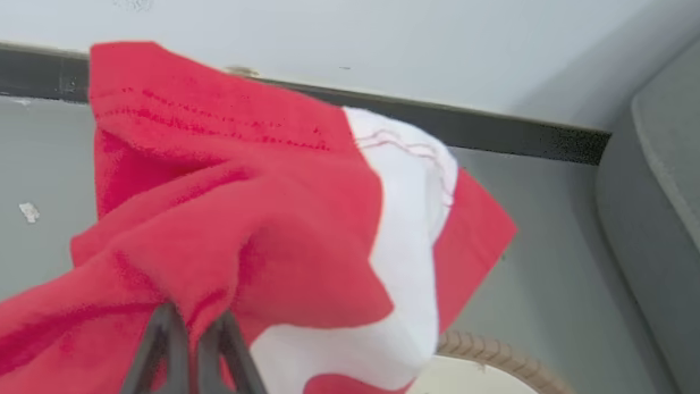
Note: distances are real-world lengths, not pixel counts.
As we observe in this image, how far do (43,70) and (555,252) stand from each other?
0.494 m

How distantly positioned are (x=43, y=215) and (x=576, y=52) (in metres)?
0.474

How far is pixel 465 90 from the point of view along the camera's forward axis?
0.572m

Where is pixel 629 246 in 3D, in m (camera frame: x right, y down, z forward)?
(0.225, 0.043, 0.527)

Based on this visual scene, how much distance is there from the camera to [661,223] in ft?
1.620

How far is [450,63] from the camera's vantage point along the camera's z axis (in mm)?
533

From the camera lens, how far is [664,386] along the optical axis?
54.1cm

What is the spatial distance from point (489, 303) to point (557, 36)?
0.765ft

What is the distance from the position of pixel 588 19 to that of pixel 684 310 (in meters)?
0.242

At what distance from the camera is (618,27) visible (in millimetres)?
547

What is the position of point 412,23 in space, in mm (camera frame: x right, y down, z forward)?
(47, -136, 482)

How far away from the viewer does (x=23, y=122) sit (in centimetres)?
39.5

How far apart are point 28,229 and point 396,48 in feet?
1.076

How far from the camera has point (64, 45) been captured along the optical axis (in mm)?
397

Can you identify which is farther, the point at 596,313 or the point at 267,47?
the point at 596,313

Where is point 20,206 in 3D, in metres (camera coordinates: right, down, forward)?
(-0.229, 0.005, 0.357)

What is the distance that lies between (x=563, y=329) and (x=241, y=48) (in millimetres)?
368

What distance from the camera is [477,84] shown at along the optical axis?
1.862ft

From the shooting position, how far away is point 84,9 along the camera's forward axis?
0.377m
